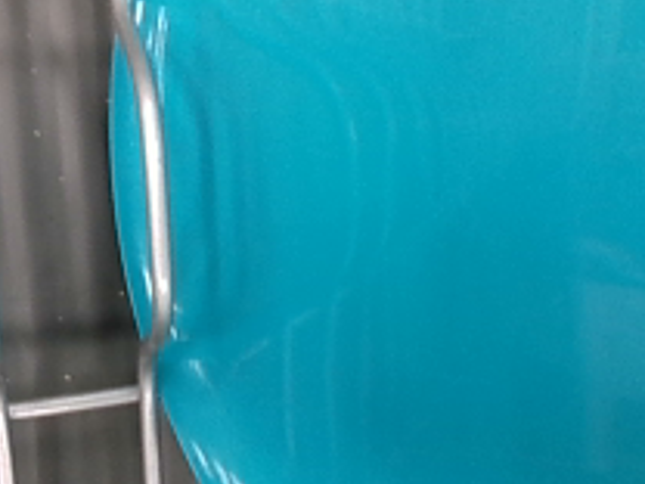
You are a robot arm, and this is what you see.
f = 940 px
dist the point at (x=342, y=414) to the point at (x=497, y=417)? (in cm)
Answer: Roughly 3.2 cm.
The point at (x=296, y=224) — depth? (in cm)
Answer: Roughly 19.5 cm.
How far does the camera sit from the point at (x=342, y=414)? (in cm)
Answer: Roughly 19.0 cm.
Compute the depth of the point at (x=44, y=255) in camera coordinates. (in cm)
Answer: Roughly 21.5 cm.
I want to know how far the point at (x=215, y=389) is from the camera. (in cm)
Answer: Roughly 20.4 cm.
